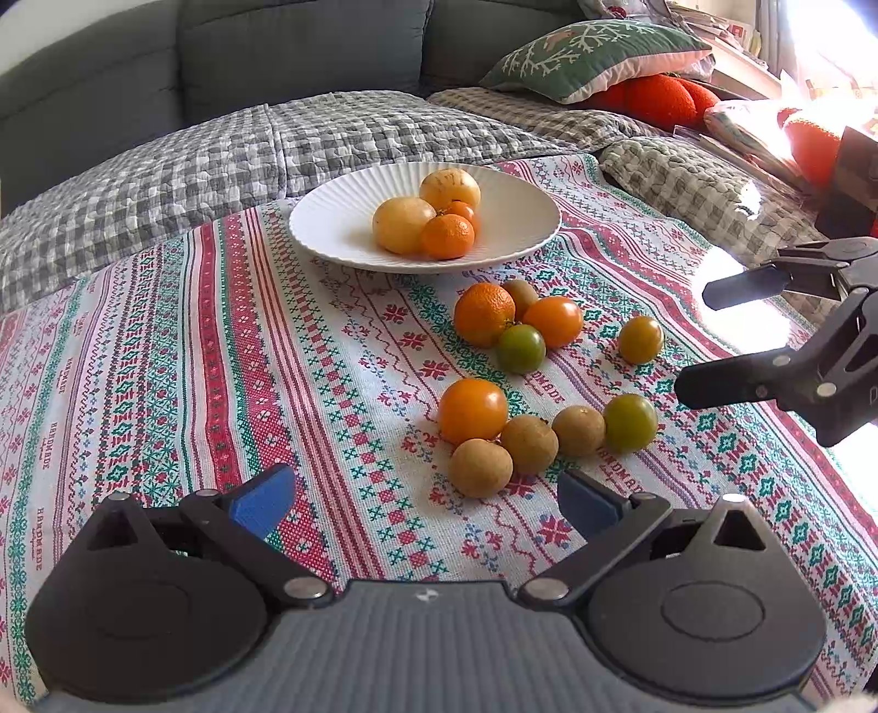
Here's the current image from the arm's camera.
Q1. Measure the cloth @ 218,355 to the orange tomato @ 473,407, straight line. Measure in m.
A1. 0.163 m

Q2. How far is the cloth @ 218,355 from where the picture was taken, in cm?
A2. 23.3 cm

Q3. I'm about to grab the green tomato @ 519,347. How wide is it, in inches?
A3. 1.0 in

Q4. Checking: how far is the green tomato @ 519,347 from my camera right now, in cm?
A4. 21.4 cm

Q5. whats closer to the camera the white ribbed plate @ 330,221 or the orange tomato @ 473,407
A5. The orange tomato

